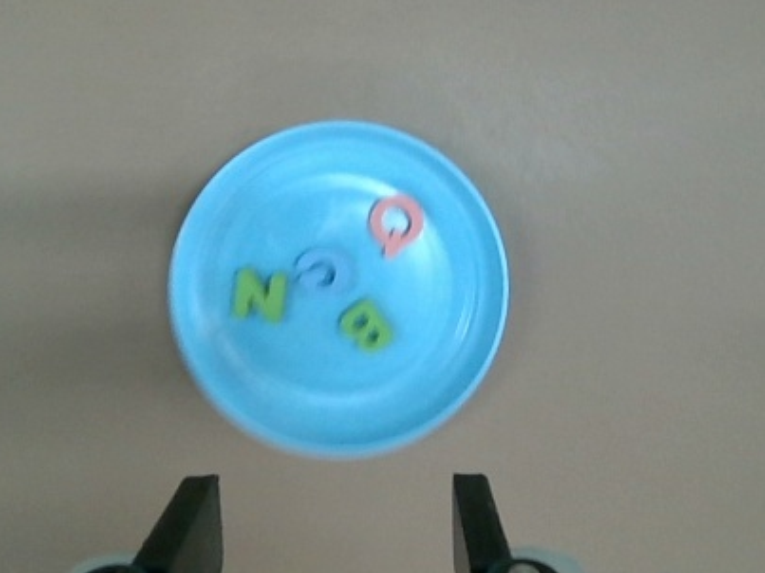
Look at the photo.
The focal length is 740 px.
### How much farther forward along the tool axis is the blue plate at (336, 287) than the fingertips?
11.1 inches

### Sighting down the gripper, is the blue plate at (336, 287) within 1 inch of that line?
yes

